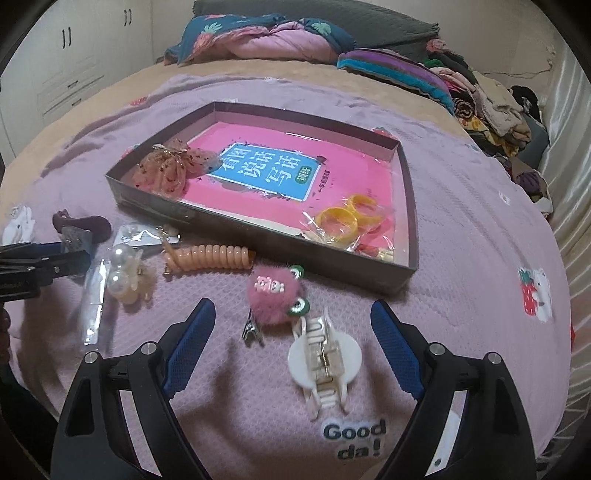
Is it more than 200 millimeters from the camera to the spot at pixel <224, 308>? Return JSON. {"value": false}
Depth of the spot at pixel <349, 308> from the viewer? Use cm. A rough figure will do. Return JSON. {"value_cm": 16}
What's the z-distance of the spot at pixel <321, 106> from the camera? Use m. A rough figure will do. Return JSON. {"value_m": 0.40}
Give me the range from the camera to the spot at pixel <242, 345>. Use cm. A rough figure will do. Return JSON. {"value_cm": 14}
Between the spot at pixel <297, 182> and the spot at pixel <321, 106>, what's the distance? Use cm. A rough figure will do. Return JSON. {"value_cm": 27}
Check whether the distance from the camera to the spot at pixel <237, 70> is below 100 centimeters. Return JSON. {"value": true}
